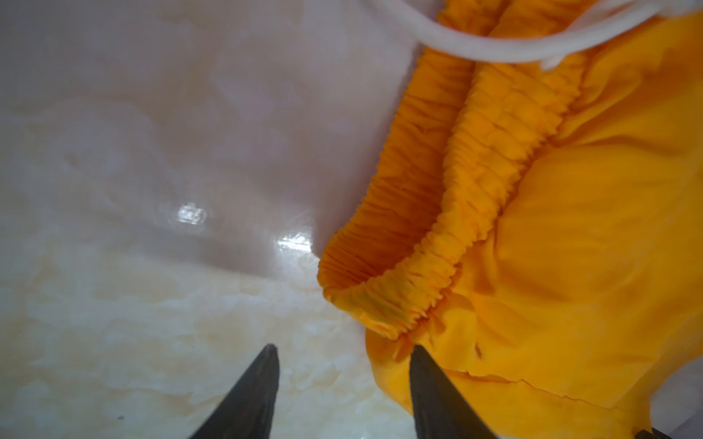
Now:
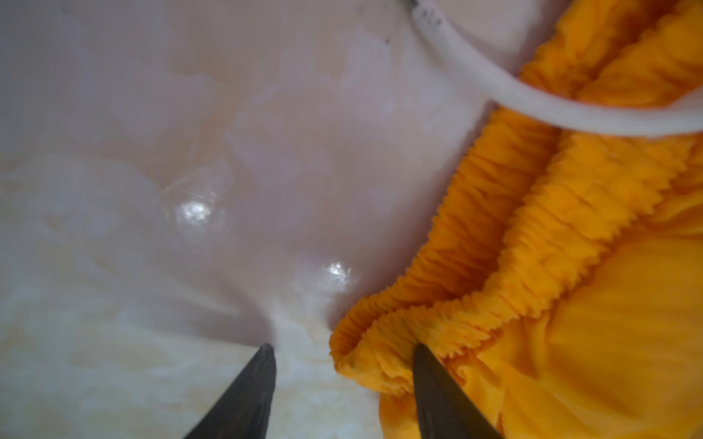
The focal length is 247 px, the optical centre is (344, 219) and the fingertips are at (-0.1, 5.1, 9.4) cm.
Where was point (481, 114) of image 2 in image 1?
[411, 61]
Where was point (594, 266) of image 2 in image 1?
[517, 182]
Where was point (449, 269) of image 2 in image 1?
[400, 196]
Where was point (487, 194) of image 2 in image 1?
[422, 128]
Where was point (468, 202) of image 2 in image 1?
[407, 136]
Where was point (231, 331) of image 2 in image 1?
[230, 261]
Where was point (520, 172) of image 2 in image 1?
[447, 106]
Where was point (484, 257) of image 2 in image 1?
[429, 184]
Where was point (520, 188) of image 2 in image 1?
[449, 120]
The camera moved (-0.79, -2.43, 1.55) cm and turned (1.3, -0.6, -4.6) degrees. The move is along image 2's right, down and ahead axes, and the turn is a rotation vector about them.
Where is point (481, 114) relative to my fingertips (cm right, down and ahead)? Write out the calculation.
Same point in image 1: (411, 61)
Lens distortion: small, but non-square pixels can throw off triangulation
Depth ~ 7.5 cm
Right of the camera ~ 4.2 cm
Down from the camera ~ -3.0 cm
Offset = (right, down, depth) - fingertips = (4.2, -3.0, 7.5) - (-0.1, 5.1, 9.4) = (4.3, -8.1, -1.9) cm
Between the fingers? no
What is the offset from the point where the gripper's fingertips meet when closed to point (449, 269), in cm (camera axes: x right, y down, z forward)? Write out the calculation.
Same point in image 1: (400, 196)
Lens distortion: small
Without the rotation = (400, 196) rotated by (-1.3, 0.6, 4.6) degrees = (404, 206)
Disparity in y = 206 - 269 = -63 px
Pixels from centre = 206 - 219 = -13 px
Depth = (focal length * move down - pixels from centre * move ahead) / disparity = (247 * (-2.43) - (-13) * 1.55) / (-63) = (-600.21 - (-20.15)) / (-63) = -580.06 / (-63) = 9.2 cm
Right of the camera = (x - centre x) * depth / focal length = (449 - 344) * 9.2 / 247 = 3.9 cm
Down from the camera = (y - centre y) * depth / focal length = (269 - 219) * 9.2 / 247 = 1.9 cm
Offset = (right, down, depth) - fingertips = (3.9, 1.9, 9.2) - (-0.1, 5.1, 9.4) = (4.0, -3.2, -0.2) cm
Between the fingers? no
